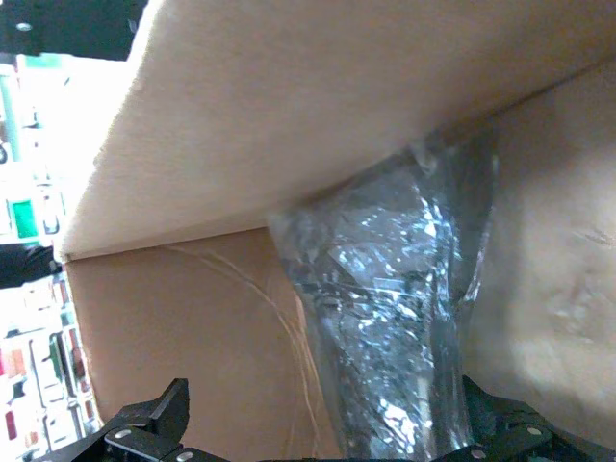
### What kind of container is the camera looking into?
The camera is looking into a brown cardboard box.

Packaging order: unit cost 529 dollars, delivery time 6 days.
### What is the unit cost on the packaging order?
The unit cost is 529 dollars.

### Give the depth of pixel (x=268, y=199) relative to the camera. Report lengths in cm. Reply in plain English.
That's 21.6 cm.

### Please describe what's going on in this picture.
A dark gripper reaches into a brown cardboard box, with a shiny, clear-to-silver plastic package near its fingers. Outside the box on the left, the background is very bright and overexposed, with blurry colourful items.

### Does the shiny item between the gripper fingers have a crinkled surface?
Yes, it looks crinkled.

